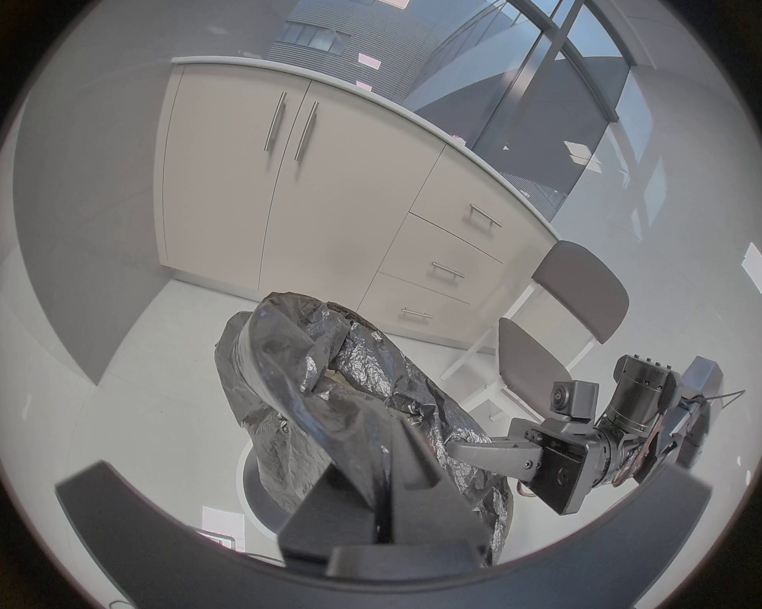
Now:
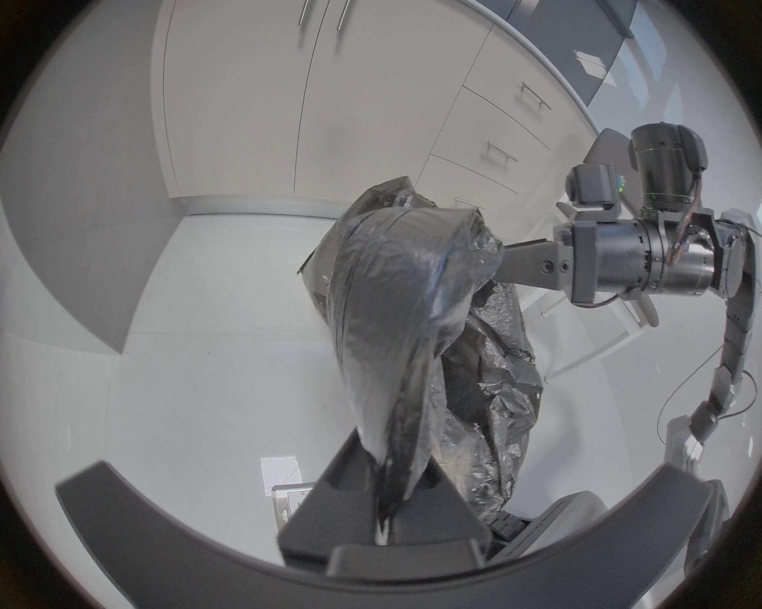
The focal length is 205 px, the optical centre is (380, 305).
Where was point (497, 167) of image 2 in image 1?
[445, 282]
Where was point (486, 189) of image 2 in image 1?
[434, 301]
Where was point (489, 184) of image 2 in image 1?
[438, 296]
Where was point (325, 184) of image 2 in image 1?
[284, 286]
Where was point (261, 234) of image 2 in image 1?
[227, 316]
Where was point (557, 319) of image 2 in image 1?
[508, 421]
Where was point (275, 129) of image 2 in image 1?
[245, 236]
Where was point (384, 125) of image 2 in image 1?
[335, 245]
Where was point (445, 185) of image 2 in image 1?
[392, 297]
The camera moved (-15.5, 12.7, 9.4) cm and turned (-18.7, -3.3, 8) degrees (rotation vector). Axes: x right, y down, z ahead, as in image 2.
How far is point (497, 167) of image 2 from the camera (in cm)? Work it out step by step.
Match in image 1: (445, 282)
Lens distortion: too large to triangulate
Depth by eye ≈ 57.9 cm
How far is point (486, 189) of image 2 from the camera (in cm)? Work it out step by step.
Match in image 1: (434, 301)
Lens distortion: too large to triangulate
Depth by eye ≈ 66.0 cm
